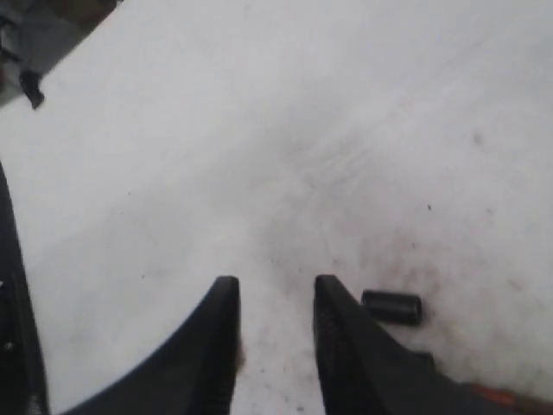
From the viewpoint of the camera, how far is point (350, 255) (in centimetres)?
30.5

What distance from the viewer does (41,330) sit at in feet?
1.421

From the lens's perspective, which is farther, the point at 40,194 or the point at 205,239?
the point at 40,194

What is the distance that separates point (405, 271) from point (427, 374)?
221 millimetres

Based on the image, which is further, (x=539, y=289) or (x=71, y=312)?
(x=71, y=312)

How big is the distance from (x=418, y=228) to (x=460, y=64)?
128 millimetres

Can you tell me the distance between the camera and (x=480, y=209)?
0.900 feet

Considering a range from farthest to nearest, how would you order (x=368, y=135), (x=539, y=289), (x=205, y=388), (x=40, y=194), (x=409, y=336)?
(x=40, y=194) > (x=368, y=135) > (x=409, y=336) > (x=539, y=289) > (x=205, y=388)

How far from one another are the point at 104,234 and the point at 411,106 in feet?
1.055

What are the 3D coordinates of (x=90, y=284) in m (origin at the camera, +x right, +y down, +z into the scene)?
(-0.186, 0.095, 0.423)

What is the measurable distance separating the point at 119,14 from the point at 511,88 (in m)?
0.500

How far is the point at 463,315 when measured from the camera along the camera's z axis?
25.8 centimetres

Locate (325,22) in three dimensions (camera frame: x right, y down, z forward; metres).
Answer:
(0.044, -0.152, 0.392)

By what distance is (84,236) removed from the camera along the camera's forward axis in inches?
17.83

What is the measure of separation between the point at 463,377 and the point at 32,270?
1.461 feet

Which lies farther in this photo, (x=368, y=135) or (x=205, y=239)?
(x=205, y=239)

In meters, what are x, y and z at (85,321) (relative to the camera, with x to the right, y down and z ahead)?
(-0.183, 0.127, 0.408)

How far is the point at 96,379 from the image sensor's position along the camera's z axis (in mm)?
377

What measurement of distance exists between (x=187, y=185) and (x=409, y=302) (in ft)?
0.763

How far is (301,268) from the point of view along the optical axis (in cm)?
31.9

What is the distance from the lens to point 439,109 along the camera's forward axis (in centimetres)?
31.1

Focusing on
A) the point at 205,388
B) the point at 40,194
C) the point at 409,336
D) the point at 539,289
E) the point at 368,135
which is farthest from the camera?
the point at 40,194

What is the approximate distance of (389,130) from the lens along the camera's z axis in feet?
1.062
